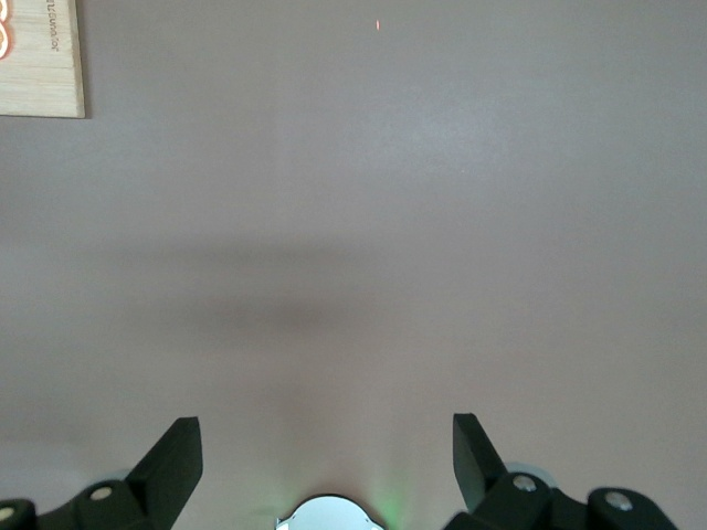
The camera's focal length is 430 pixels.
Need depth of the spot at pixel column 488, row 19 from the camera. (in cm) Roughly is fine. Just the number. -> 56
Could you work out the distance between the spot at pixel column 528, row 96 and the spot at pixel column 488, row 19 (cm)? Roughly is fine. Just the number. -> 11
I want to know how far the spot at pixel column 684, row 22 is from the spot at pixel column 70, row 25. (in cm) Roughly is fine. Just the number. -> 81
